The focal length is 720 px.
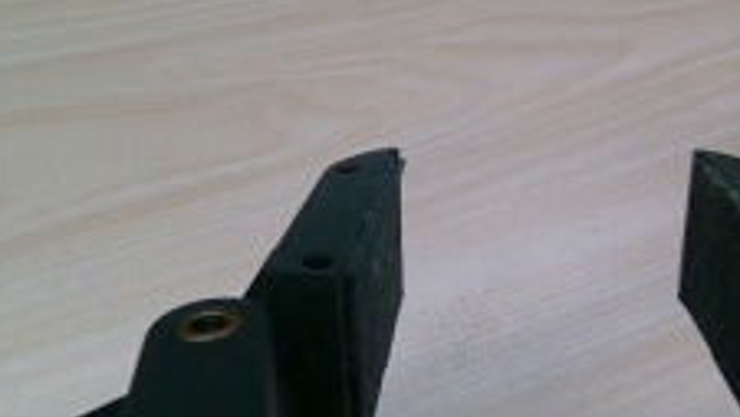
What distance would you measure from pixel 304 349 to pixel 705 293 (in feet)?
0.205

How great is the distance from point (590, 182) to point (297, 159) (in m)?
0.088

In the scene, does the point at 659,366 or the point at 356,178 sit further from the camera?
the point at 659,366

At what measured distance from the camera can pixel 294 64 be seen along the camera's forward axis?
243 millimetres

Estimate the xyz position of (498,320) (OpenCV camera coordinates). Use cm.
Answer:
(3.4, 2.9, 18.4)

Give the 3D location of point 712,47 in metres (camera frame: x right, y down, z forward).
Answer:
(0.126, -0.060, 0.246)

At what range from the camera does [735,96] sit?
0.230 metres

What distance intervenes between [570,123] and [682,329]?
7.8cm

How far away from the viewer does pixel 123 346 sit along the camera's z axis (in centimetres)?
18.5

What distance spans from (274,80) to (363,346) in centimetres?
16.7

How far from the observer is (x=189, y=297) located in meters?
0.192

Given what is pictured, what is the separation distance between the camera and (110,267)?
199mm

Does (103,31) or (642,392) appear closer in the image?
(642,392)

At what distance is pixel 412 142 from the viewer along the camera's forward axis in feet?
0.726

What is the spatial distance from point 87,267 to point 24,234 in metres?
0.021

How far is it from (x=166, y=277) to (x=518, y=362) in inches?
3.67

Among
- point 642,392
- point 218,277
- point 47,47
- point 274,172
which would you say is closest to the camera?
point 642,392

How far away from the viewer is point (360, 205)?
0.095 meters

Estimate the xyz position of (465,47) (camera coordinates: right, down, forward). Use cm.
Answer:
(3.4, -5.6, 24.7)

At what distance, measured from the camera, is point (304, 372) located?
0.083 metres

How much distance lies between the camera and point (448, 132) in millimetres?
223

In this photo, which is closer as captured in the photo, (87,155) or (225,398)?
(225,398)

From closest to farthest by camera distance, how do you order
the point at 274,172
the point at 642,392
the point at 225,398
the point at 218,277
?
the point at 225,398, the point at 642,392, the point at 218,277, the point at 274,172
